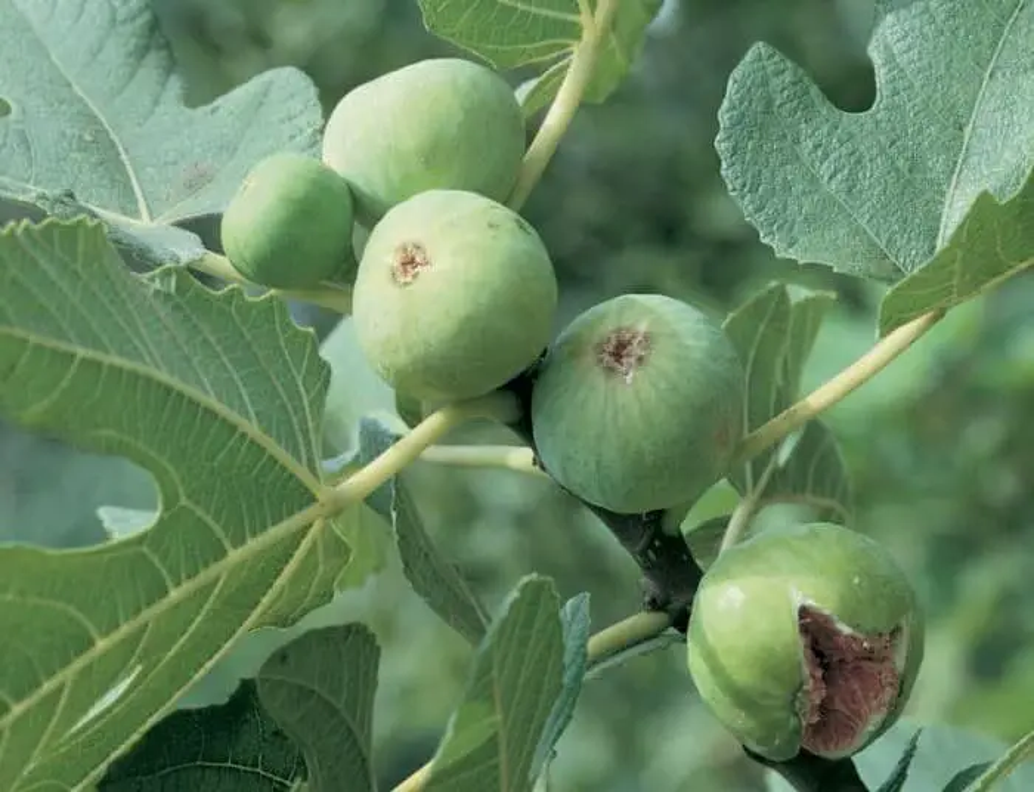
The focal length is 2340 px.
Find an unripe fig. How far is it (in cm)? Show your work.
Position in the image: (805, 642)
Edge pixels: (755, 751), (856, 532)
Size in pixels = √((856 - 755)² + (751 - 532)²) = 241 px
Real size ≈ 4.6 cm
Distance from the camera = focal length × real size / size in pixels = 2340 × 4.6 / 241 = 44.7 cm
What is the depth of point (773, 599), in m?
0.44
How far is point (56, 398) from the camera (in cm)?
42.2
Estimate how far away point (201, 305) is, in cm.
44.3
